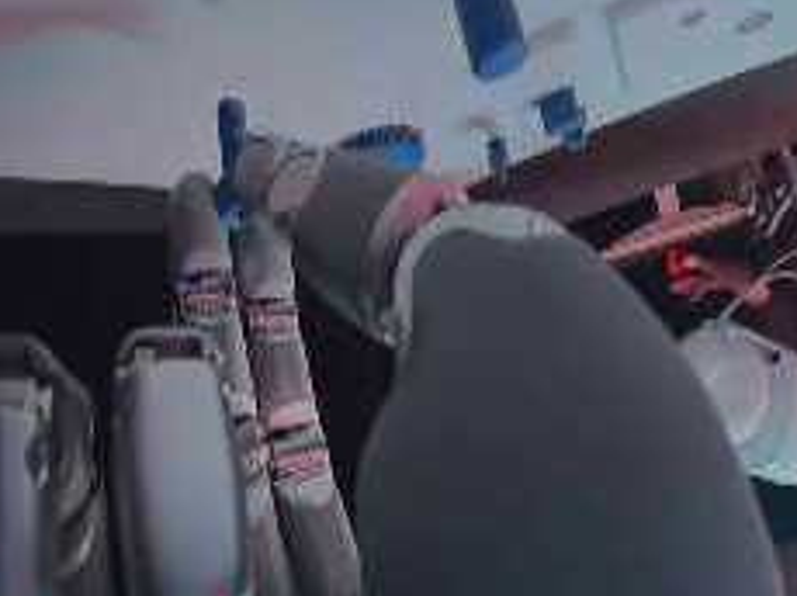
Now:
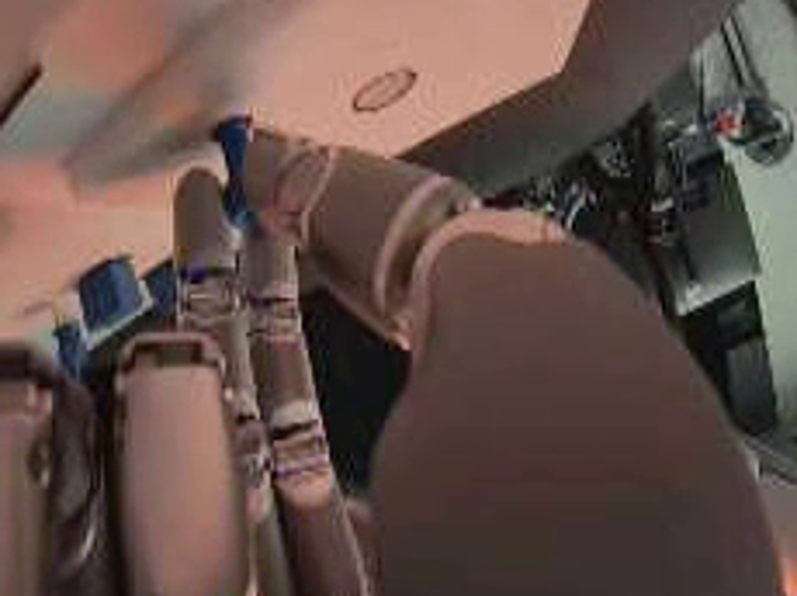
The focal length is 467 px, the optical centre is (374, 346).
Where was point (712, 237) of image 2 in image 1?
out of view
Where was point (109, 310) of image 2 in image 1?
[568, 117]
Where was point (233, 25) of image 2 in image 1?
out of view
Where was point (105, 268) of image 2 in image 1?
[567, 91]
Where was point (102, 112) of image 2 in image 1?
out of view
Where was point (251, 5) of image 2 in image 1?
out of view
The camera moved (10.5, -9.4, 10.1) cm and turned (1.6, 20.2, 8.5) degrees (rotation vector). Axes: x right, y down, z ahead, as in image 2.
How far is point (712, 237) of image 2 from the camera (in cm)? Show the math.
Same point in image 1: out of view, so can't triangulate
Depth ≈ 114.4 cm
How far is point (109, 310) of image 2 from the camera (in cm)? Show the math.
Same point in image 1: (568, 117)
Lens distortion: too large to triangulate
Depth ≈ 16.1 cm
